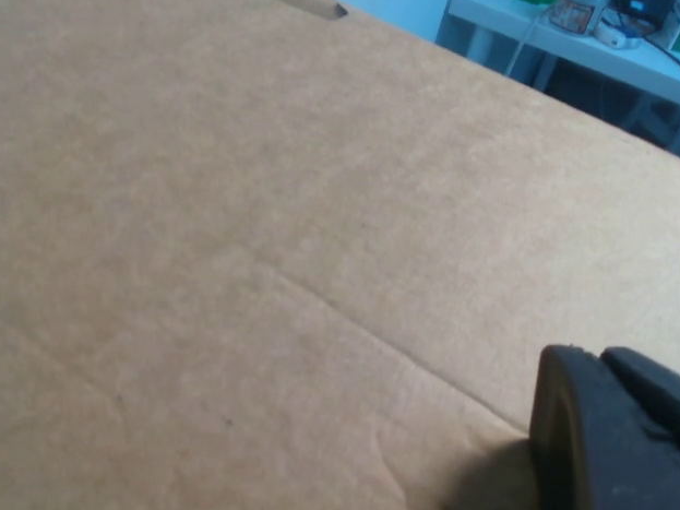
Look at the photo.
<question>Of the spot at pixel (370, 434) and the plain cardboard lid located at (265, 214), which has the smaller depth?</question>
<answer>That would be the spot at pixel (370, 434).</answer>
<question>Roughly how far is the plain cardboard lid located at (265, 214) from the spot at pixel (66, 85) in the actual scene?</question>
<answer>It's about 7.5 cm.</answer>
<question>From where this photo was taken, how far away is the spot at pixel (377, 236)?</question>
<answer>I'd say 17.6 cm.</answer>
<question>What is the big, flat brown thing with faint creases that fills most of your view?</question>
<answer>It looks like a sheet or panel of cardboard, possibly part of a box.</answer>
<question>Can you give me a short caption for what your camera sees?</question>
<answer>Close-up of creased brown cardboard beside a dark gripper</answer>
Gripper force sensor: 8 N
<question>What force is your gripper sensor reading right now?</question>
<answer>My gripper force sensor reads 8 N.</answer>
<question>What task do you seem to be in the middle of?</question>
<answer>I can't tell for certain, but my gripper seems to be at or near a large brown cardboard surface, perhaps to handle it.</answer>
